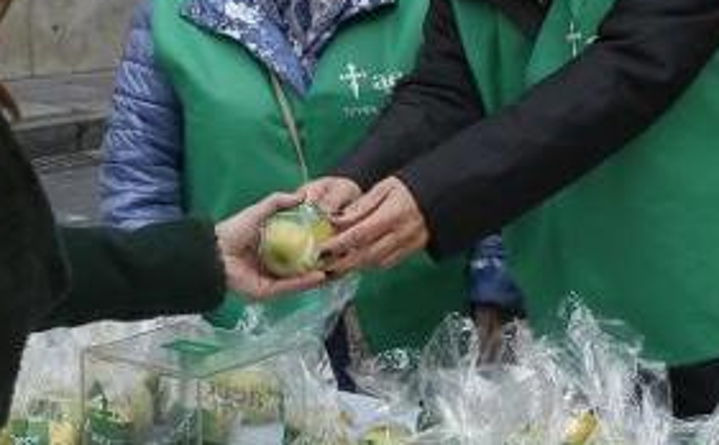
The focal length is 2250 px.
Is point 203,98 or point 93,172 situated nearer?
point 203,98

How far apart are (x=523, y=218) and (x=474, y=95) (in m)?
0.22

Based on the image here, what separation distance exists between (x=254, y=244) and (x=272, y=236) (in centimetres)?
6

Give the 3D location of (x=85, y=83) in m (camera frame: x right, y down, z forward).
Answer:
(-1.56, -0.79, 12.71)

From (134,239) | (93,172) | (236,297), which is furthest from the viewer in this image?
(93,172)

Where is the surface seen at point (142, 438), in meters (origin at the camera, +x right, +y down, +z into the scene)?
(-0.27, 0.27, 2.84)

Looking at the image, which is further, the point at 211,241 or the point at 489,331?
the point at 489,331

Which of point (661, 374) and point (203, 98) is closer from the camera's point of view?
point (661, 374)

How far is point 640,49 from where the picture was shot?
9.60ft

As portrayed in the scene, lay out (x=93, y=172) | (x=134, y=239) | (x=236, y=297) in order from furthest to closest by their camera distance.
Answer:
1. (x=93, y=172)
2. (x=236, y=297)
3. (x=134, y=239)

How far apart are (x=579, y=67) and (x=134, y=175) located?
0.92 metres

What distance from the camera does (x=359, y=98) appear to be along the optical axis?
11.6 feet

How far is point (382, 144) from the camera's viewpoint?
328cm

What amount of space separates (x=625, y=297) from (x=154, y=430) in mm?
674

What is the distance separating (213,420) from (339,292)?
1.45ft

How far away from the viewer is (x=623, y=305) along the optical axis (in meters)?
3.06

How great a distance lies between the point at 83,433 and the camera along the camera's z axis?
115 inches

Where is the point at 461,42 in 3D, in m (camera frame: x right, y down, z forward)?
(0.15, -0.26, 3.31)

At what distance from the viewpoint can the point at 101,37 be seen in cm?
1319

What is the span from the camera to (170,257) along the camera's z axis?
8.60ft

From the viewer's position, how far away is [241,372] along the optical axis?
2.90m

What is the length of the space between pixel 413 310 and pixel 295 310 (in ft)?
0.98

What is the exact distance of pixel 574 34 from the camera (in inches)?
121
